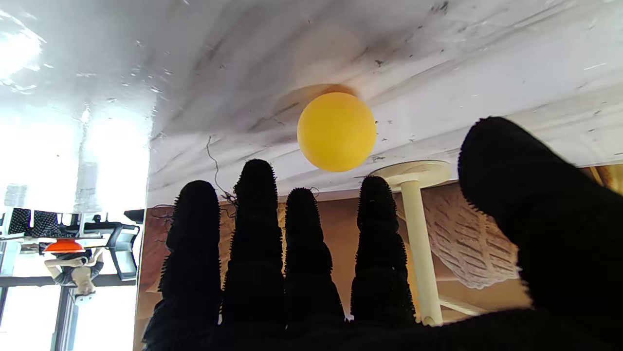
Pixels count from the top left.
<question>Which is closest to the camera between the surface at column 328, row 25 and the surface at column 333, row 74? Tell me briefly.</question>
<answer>Looks like the surface at column 328, row 25.</answer>
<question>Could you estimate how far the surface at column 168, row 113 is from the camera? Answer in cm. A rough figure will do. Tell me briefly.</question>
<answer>About 15 cm from the camera.</answer>
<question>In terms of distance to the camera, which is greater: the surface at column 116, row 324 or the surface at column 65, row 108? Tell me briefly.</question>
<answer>the surface at column 116, row 324</answer>
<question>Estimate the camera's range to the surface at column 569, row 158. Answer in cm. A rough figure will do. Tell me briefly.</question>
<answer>That's 28 cm.</answer>
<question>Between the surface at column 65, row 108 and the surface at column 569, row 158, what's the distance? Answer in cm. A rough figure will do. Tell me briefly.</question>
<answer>Just about 43 cm.</answer>
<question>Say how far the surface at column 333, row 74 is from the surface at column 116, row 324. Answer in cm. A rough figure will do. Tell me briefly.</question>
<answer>The distance is about 392 cm.</answer>
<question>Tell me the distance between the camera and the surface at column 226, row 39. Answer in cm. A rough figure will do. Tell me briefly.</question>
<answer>The depth is 10 cm.</answer>
